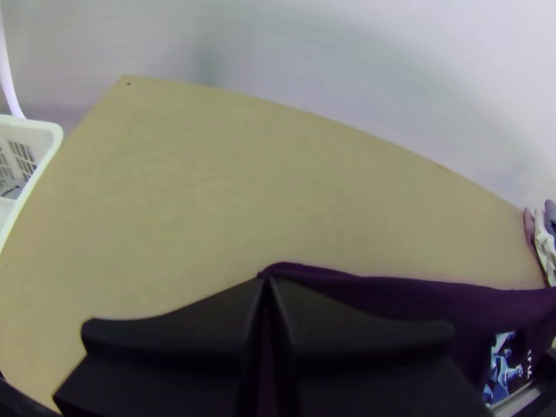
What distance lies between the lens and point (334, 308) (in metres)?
0.06

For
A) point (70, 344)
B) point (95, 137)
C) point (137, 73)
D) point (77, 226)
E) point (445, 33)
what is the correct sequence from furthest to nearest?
point (137, 73) → point (445, 33) → point (95, 137) → point (77, 226) → point (70, 344)

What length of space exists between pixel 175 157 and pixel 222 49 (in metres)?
0.24

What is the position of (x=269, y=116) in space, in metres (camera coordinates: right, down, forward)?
(-0.012, -0.133, 0.368)

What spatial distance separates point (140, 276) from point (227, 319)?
7.31 inches

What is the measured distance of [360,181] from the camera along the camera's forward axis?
1.128 feet

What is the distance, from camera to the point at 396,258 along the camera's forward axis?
0.952 feet

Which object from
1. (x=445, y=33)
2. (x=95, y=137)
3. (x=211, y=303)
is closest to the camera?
(x=211, y=303)

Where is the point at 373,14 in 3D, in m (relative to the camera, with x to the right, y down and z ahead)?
(0.154, -0.306, 0.319)

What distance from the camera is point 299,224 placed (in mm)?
279

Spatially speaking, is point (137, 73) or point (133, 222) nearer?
point (133, 222)

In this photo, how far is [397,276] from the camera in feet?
0.90

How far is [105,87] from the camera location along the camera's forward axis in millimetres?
428

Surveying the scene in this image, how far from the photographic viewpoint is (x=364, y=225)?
303mm

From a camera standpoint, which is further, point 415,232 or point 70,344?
point 415,232

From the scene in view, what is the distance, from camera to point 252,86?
0.45m

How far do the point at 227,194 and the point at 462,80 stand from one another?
1.564 ft

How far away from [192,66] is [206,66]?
0.087ft

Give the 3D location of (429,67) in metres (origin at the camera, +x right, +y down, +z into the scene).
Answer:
(0.275, -0.253, 0.374)

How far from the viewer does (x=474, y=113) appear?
42.1cm

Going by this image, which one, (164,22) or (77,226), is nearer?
(77,226)

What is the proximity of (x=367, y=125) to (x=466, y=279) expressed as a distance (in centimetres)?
34.0

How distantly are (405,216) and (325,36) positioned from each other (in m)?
0.31
